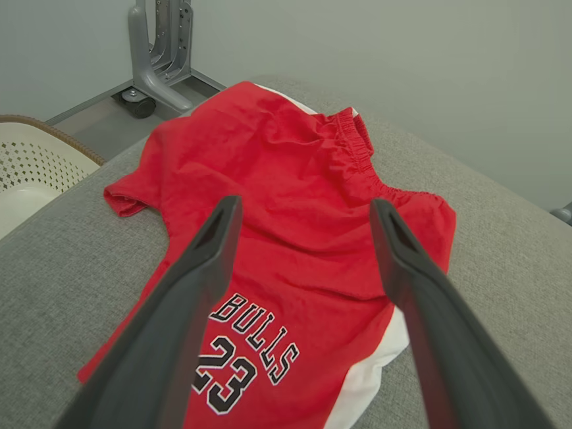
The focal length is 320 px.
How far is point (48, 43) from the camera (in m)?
0.474
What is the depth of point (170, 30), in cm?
63.6
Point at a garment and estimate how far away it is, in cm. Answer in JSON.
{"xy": [306, 331], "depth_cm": 19.0}
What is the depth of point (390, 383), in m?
0.189
